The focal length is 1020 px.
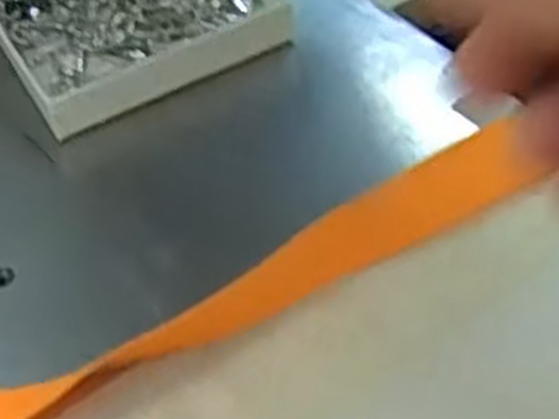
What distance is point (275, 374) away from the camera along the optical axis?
1.143 ft

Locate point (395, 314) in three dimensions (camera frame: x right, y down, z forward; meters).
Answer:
(0.040, 0.036, 0.353)

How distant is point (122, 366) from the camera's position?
35.0 cm

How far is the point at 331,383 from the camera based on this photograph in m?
0.344

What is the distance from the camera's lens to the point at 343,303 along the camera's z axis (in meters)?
0.359

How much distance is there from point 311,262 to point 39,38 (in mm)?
197

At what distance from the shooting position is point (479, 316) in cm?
34.4

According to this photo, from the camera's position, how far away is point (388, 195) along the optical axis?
36.1cm

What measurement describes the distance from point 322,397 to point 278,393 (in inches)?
0.60

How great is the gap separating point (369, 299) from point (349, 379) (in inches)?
1.19

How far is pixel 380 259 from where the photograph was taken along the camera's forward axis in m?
0.365

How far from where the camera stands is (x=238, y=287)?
14.17 inches

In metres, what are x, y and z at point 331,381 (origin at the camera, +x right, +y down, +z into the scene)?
(0.017, 0.058, 0.344)

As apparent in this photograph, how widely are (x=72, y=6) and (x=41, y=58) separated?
0.032m

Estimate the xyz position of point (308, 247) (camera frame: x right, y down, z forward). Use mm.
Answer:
(10, 13, 363)

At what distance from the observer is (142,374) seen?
1.161 ft

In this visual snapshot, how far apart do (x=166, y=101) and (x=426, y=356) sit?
0.172 meters
